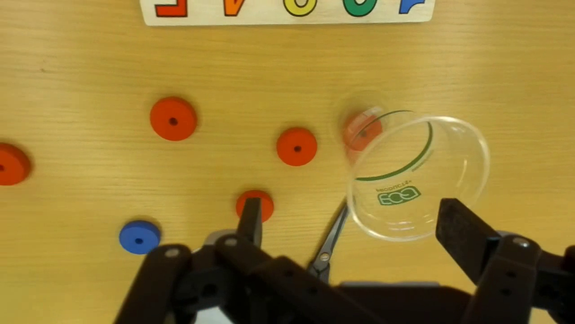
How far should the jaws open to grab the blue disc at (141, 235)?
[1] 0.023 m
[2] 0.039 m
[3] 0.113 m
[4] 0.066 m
[2]
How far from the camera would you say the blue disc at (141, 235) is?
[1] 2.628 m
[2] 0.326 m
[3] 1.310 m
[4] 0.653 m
[2]
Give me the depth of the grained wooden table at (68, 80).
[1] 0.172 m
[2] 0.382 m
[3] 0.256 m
[3]
